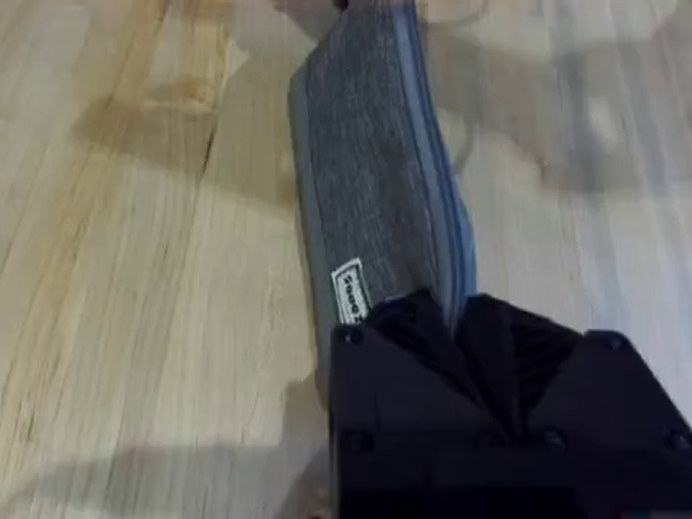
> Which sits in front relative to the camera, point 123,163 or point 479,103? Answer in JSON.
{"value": "point 123,163"}
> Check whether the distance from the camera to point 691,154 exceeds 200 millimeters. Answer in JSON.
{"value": true}
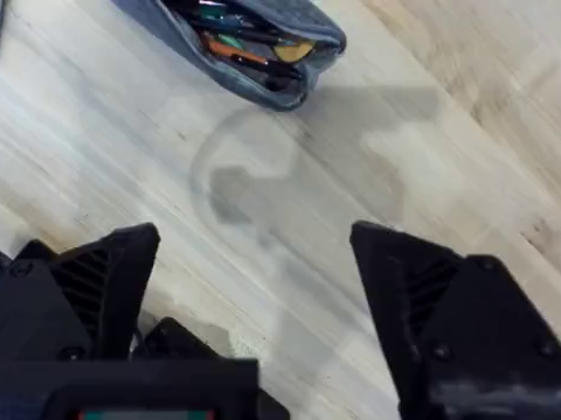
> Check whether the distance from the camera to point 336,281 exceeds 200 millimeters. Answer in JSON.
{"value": true}
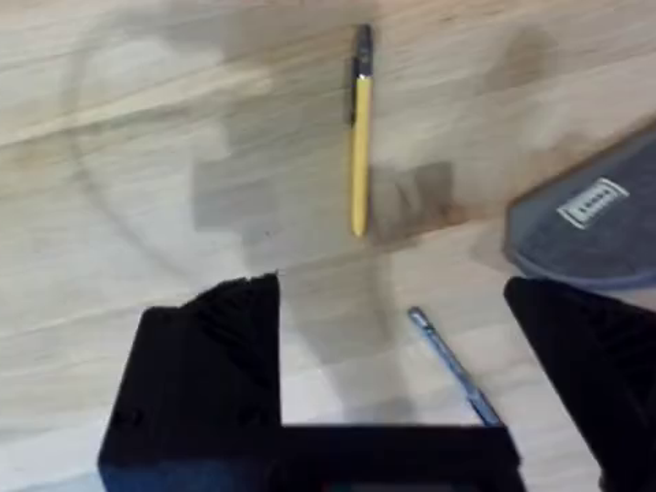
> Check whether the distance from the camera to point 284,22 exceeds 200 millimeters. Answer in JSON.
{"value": true}
